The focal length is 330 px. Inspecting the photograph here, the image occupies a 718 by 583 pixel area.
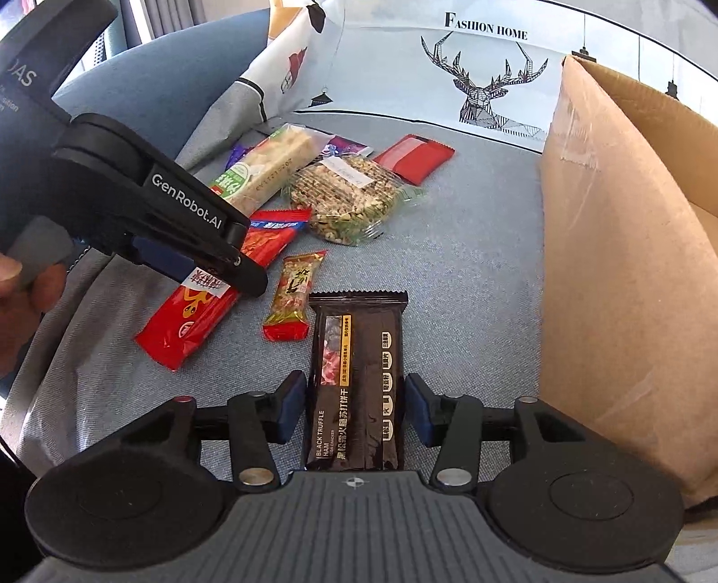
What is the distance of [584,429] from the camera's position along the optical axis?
0.216 ft

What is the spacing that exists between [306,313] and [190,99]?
0.836ft

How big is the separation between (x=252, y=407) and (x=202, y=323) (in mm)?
115

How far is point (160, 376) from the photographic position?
0.173m

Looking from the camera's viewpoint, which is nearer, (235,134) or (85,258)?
(85,258)

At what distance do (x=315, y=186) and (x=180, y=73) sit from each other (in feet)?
0.648

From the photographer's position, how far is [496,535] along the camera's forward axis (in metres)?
0.041

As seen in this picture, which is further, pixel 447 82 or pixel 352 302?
pixel 447 82

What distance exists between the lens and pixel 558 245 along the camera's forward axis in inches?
7.46

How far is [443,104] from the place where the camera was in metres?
0.391

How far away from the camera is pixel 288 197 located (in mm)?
260

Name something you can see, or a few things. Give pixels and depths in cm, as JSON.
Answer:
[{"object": "grey sofa cushion", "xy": [471, 251], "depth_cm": 22.9}, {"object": "cardboard box", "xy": [628, 278], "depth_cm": 8.5}, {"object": "black truffle ham cracker pack", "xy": [357, 381], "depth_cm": 13.9}]

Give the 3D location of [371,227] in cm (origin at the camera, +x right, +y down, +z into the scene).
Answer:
(1.1, -5.2, 23.4)

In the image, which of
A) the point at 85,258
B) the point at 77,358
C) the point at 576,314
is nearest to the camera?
the point at 576,314

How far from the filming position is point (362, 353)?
14.7cm

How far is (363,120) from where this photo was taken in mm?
359

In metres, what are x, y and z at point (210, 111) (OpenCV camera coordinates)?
(-0.149, -0.195, 0.281)

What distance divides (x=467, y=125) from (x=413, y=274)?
0.255 m
